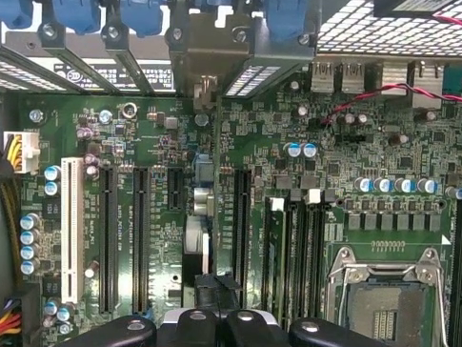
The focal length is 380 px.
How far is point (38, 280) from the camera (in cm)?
22.9
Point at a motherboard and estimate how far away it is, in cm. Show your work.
Pixel: (284, 193)
Edge pixels: (22, 202), (456, 221)
Span in the image = √((456 - 22)² + (221 - 202)²) = 434 px
Actual span ≈ 27.3 cm
Depth = focal length · actual span / span in the image = 380 · 27.3 / 434 = 23.9 cm
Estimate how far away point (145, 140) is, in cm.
22.9
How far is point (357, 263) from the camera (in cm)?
23.7
